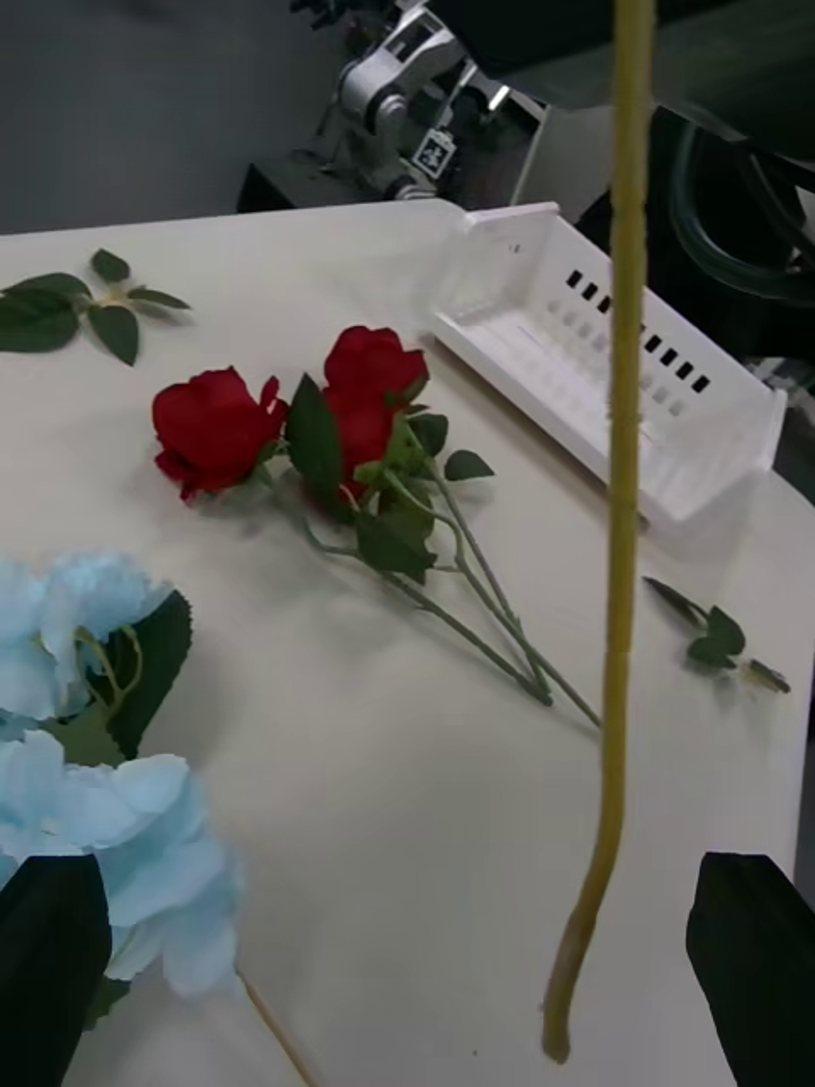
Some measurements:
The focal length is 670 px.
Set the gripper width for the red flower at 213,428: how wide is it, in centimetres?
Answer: 7.8 cm or so.
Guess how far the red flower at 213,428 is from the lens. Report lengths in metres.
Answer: 0.385 m.
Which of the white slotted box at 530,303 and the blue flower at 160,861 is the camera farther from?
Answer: The more distant is the white slotted box.
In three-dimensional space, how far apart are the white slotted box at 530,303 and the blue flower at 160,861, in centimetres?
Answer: About 80.0 cm apart.
